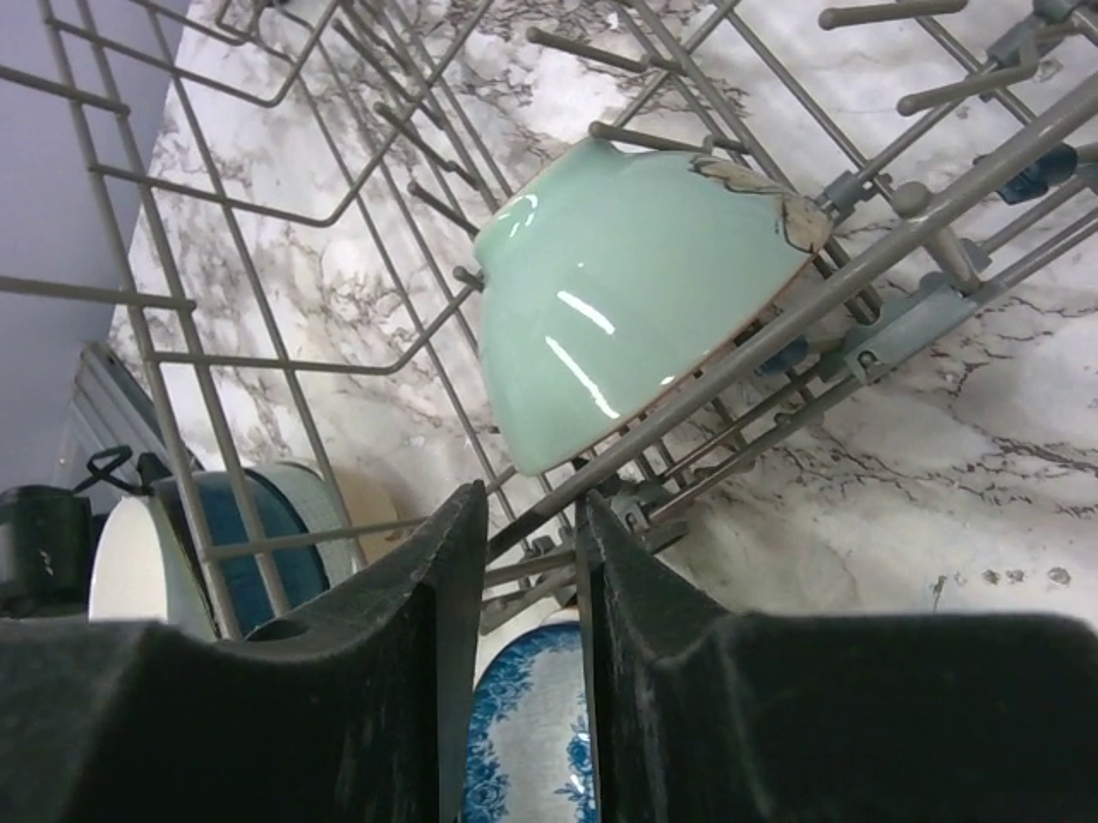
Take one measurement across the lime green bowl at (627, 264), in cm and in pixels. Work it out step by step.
Actual size: about 8.8 cm
Opposite edges: (485, 384), (739, 167)
Apparent size = sqrt((739 - 485)^2 + (384 - 167)^2) = 334 px
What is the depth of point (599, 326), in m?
0.160
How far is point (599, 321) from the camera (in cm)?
16.0
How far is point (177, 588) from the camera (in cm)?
27.8
